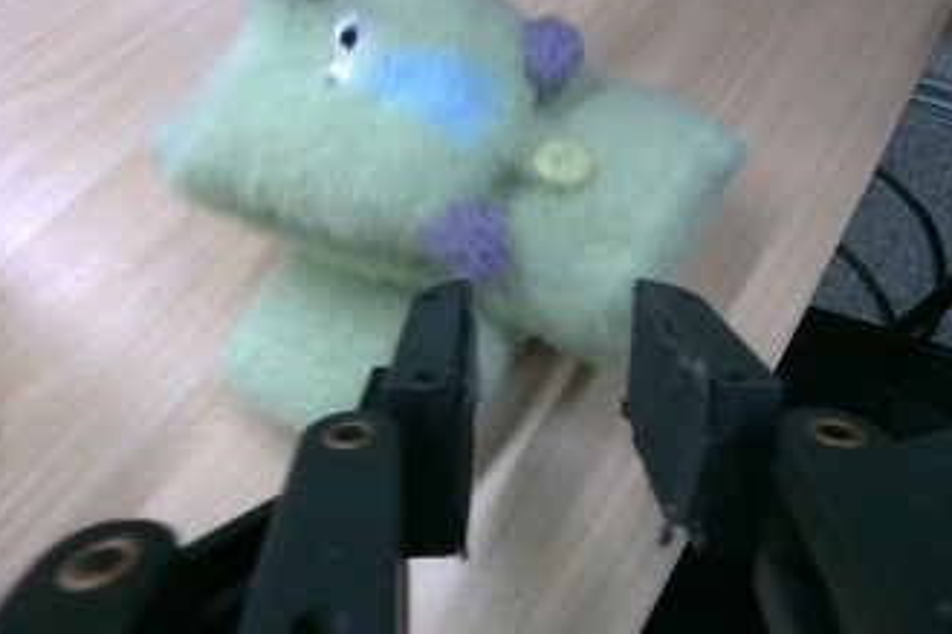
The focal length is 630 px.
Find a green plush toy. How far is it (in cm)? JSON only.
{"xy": [449, 169], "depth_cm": 11.7}
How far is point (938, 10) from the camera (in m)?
0.19
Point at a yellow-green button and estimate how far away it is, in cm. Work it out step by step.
Pixel: (559, 160)
Edge pixels: (533, 162), (591, 162)
Size in pixels = 591 - 533 = 58 px
Physical size: about 1.2 cm
Depth = focal length * physical size / size in pixels = 630 * 1.2 / 58 = 13.0 cm
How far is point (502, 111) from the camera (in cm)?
12.1
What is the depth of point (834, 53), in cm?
18.2
